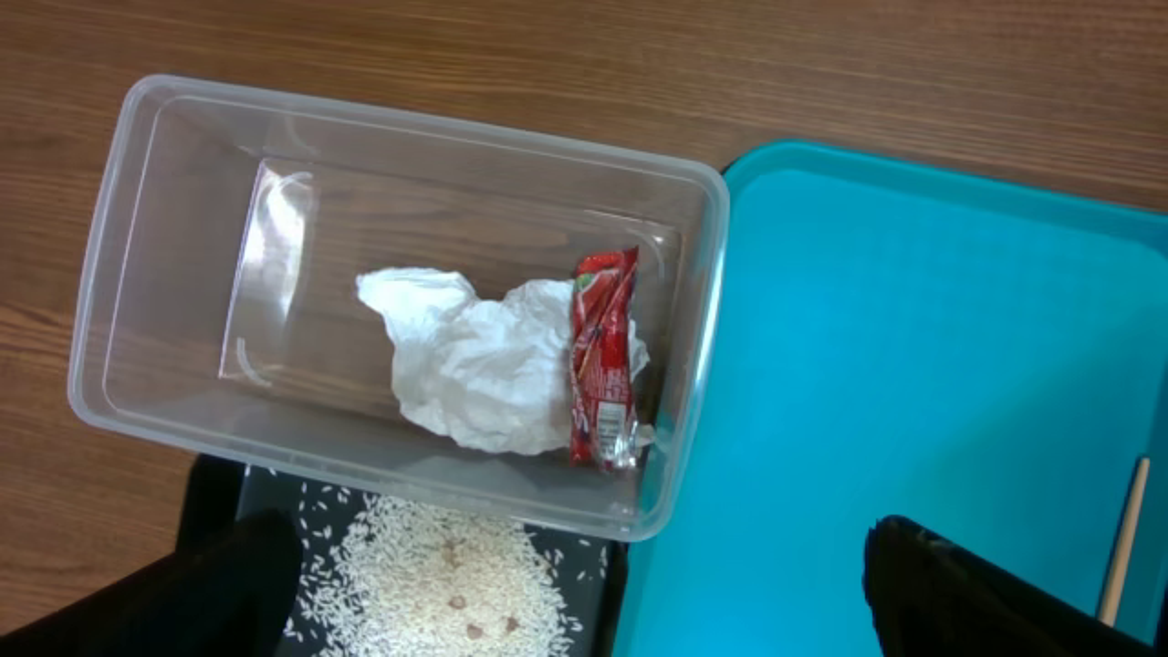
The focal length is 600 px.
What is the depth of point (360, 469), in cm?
29.9
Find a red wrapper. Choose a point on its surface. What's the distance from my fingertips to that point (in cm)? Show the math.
Where the fingertips would meet: pixel (580, 537), depth ≈ 9.5 cm
Red wrapper: pixel (606, 272), depth ≈ 36.0 cm
Ahead = object depth − fingertip depth = 36.0 − 9.5 = 26.5 cm
Right of the fingertips ≈ 1.3 cm
Down from the fingertips ≈ -6.7 cm
Total distance = √(ahead² + right² + down²) = √(26.5² + 1.3² + (-6.7)²) = 27.4 cm
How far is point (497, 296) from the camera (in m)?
0.39
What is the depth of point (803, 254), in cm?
37.5
